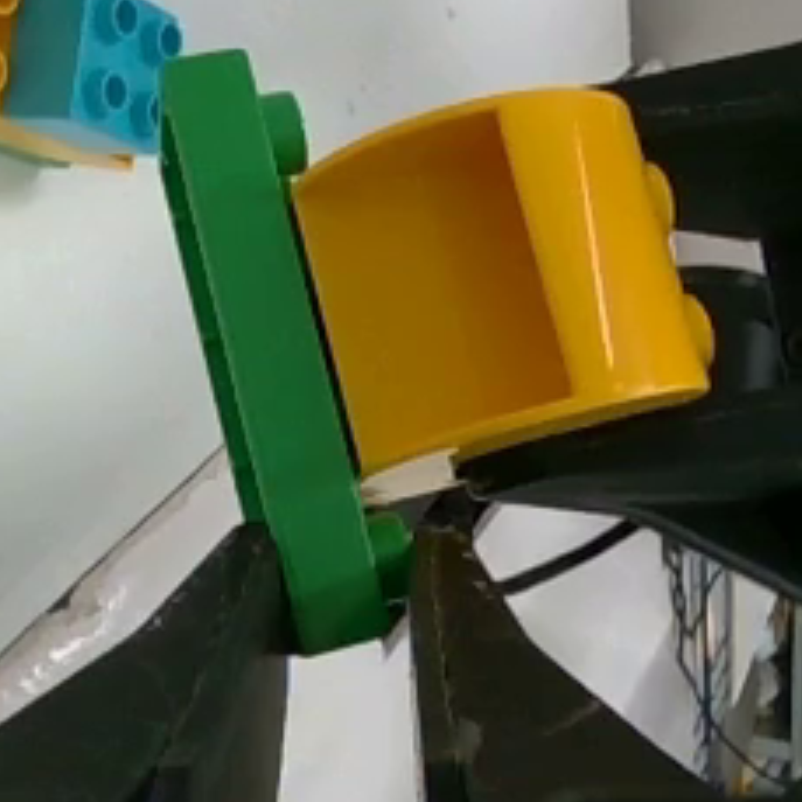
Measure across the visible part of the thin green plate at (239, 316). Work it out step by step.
Physical size ≈ 6.2 cm
Edges: (208, 54), (352, 642)
Size in the image = √((352 − 208)² + (642 − 54)²) = 605 px
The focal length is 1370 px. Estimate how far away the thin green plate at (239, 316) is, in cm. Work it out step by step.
Depth = focal length × physical size / size in the image = 1370 × 6.2 / 605 = 14.0 cm
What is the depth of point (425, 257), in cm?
13.5
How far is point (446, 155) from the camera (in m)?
0.14
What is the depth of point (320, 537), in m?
0.14
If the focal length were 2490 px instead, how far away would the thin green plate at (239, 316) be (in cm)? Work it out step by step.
Depth = focal length × physical size / size in the image = 2490 × 6.2 / 605 = 25.5 cm
